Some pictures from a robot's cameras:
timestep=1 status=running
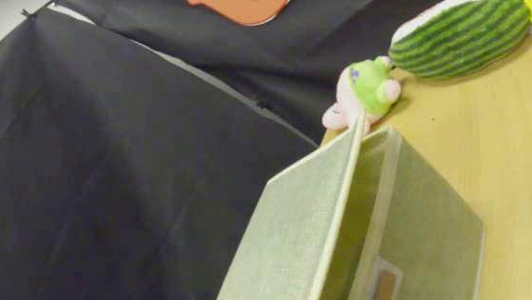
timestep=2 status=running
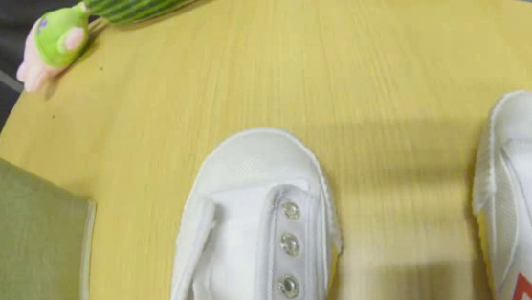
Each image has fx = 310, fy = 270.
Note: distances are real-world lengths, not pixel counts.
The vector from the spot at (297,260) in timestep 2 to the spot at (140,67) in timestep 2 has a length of 12.9 inches.
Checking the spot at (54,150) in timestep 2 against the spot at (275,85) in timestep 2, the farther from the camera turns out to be the spot at (54,150) in timestep 2.
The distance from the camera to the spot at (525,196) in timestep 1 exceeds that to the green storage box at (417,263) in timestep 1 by 2.4 inches.
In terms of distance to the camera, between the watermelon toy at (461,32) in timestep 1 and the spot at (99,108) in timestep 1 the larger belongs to the spot at (99,108) in timestep 1.
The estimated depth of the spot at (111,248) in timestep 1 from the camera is 34.8 inches.
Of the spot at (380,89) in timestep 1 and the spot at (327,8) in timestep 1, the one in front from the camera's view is the spot at (380,89) in timestep 1.
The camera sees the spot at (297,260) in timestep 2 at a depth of 4.3 inches.
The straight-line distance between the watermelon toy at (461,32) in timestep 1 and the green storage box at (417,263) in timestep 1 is 16.7 inches.
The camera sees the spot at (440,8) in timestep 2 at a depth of 9.5 inches.
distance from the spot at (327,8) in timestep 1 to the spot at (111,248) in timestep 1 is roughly 41.1 inches
